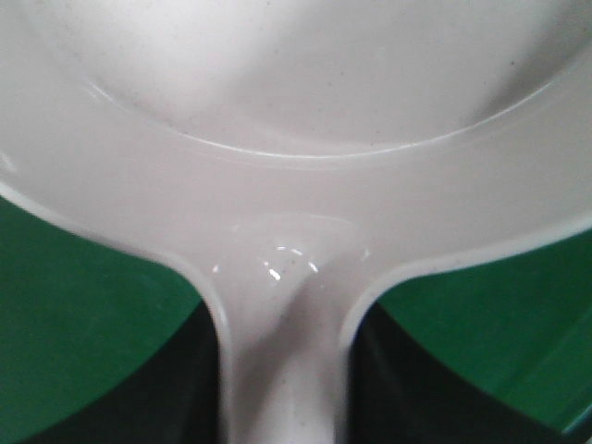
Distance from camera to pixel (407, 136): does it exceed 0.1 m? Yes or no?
yes
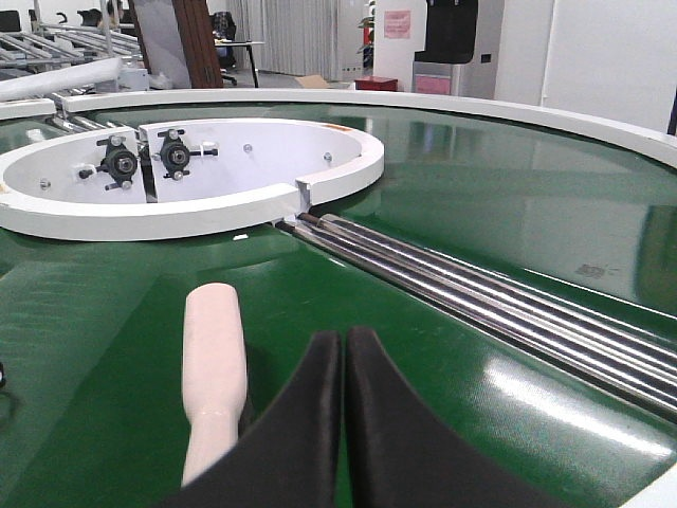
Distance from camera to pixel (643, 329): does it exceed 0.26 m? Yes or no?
yes
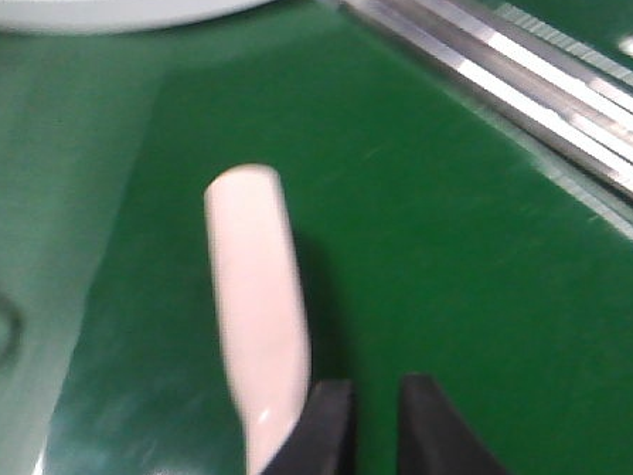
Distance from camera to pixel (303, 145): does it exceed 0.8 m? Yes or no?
no
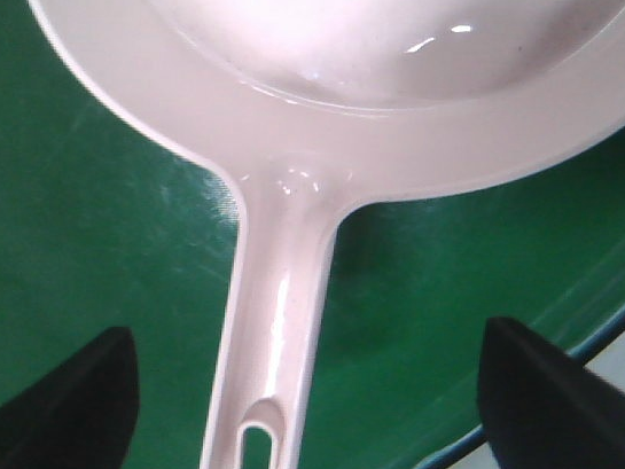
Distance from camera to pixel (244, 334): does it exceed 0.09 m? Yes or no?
yes
